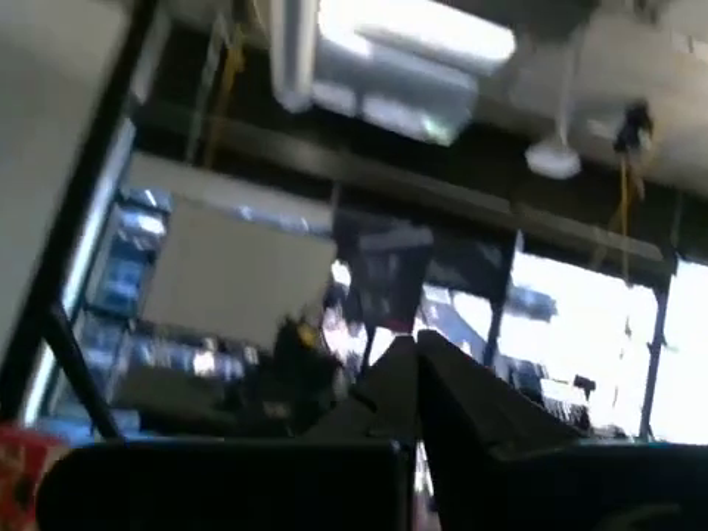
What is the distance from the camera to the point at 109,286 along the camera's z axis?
341.3 centimetres

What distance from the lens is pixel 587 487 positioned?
36mm

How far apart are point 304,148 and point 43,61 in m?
1.73

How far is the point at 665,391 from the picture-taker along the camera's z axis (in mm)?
3938

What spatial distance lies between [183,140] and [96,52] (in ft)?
2.44

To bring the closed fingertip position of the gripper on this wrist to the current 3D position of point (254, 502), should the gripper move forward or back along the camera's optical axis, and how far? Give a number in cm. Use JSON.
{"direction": "back", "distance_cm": 7.2}

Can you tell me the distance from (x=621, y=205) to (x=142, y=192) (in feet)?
12.36

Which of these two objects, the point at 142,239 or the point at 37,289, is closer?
the point at 37,289

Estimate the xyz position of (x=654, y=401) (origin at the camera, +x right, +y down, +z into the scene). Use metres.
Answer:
(2.543, 1.156, 3.915)

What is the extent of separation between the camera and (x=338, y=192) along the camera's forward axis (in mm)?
3659

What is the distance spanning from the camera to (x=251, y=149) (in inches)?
141.15

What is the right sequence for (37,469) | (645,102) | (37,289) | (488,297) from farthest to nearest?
(488,297) → (645,102) → (37,289) → (37,469)

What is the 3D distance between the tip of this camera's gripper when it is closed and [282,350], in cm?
60.2

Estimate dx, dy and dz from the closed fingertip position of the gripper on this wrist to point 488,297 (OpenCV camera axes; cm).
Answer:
(108.2, 23.8, 373.2)

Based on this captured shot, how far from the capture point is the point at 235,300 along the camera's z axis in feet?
10.62

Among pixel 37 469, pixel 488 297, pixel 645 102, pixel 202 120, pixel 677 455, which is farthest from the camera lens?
pixel 488 297

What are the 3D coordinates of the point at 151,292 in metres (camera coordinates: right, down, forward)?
(-1.337, 0.180, 3.218)

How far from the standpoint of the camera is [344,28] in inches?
112.16

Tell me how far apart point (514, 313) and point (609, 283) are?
89.3 cm

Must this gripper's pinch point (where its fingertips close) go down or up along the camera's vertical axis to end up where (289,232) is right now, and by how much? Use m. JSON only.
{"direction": "up", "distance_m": 0.247}

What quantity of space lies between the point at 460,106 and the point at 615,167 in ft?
4.91

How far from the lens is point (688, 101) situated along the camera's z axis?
9.687ft

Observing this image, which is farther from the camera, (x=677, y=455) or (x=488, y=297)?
(x=488, y=297)

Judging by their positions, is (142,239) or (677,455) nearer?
(677,455)

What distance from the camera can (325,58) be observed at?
3.12 meters

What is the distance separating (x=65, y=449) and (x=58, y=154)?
3.17m

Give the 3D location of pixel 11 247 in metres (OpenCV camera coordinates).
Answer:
(-2.175, -0.117, 3.111)
